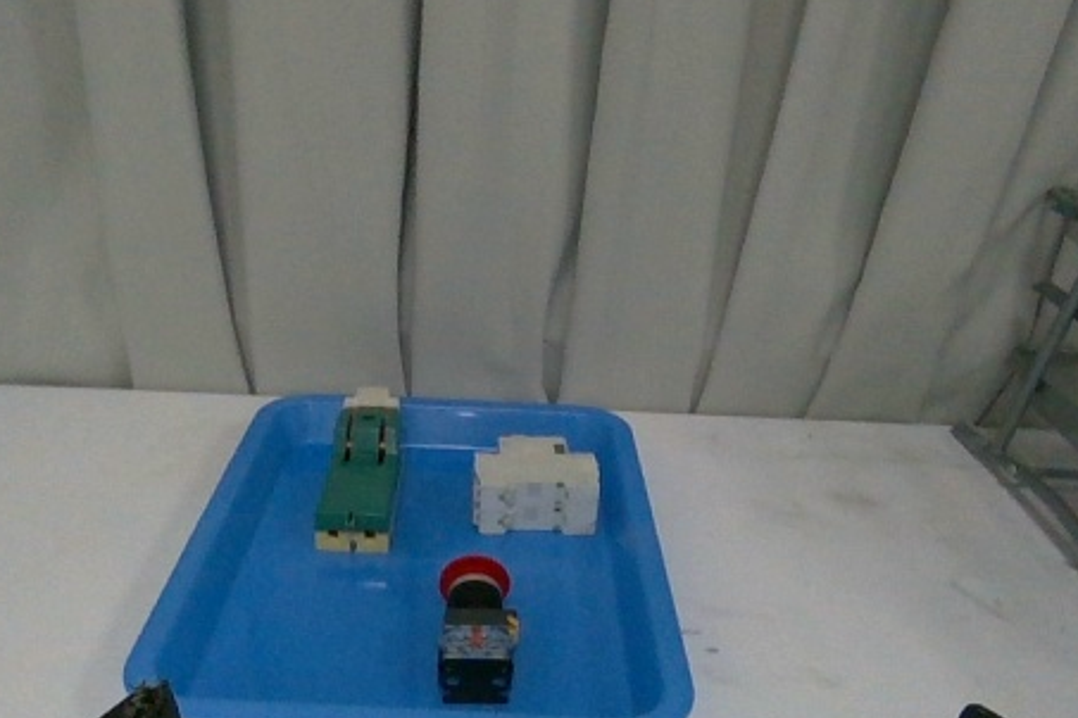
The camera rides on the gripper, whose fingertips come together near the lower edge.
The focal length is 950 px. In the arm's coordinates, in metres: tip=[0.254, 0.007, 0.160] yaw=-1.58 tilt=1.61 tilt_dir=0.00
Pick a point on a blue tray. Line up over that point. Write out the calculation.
Blue tray: at (251, 638)
Spot straight below the gripper: below the picture
Error right in the picture ≈ -0.113 m
Error up in the picture ≈ 0.328 m
Picture right, in the arm's axes = (cos(yaw), sin(yaw)) = (cos(-1.58), sin(-1.58)) = (-0.009, -1.000)
Picture up, in the arm's axes = (-sin(yaw), cos(yaw)) = (1.000, -0.009)
Move = error right × picture right + error up × picture up = -0.113 × (-0.009, -1.000) + 0.328 × (1.000, -0.009) = (0.329, 0.110) m
Target = tip + move = (0.254, 0.007) + (0.329, 0.110) = (0.583, 0.117) m
Length of the move = √(0.329² + 0.110²) = 0.347 m
Lined up before the move (within 0.02 m)? 0.347 ≥ 0.02, so no
